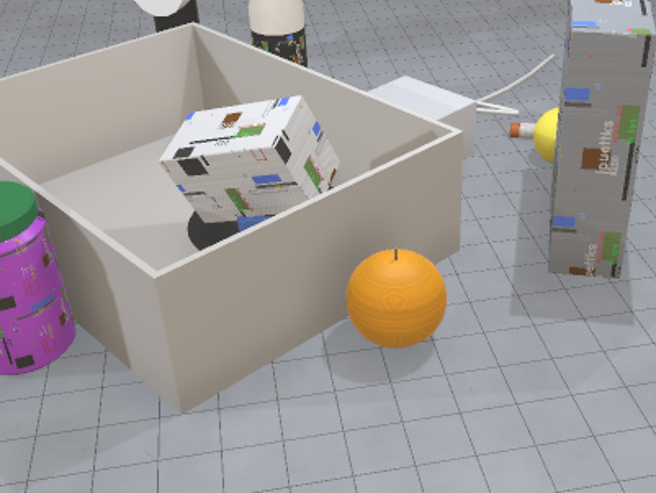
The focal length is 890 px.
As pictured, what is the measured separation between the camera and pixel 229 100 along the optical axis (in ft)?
3.287

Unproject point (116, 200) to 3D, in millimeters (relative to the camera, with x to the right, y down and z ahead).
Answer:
(-211, -46, 914)

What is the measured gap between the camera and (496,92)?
1089 millimetres

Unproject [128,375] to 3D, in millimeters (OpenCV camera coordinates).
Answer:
(-151, 99, 691)

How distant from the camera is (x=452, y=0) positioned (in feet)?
4.625

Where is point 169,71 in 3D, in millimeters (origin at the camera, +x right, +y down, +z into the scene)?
(-174, -193, 1002)

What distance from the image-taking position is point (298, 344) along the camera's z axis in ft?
2.321

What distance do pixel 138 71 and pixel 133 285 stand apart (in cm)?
42.3

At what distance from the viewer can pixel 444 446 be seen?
1.988 feet

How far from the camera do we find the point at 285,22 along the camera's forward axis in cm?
96.7

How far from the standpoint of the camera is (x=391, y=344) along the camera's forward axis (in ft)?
2.209

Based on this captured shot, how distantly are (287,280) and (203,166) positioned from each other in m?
0.139

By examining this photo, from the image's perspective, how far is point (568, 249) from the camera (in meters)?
0.752

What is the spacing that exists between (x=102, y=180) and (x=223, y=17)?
0.524 metres

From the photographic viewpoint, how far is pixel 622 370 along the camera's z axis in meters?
0.658
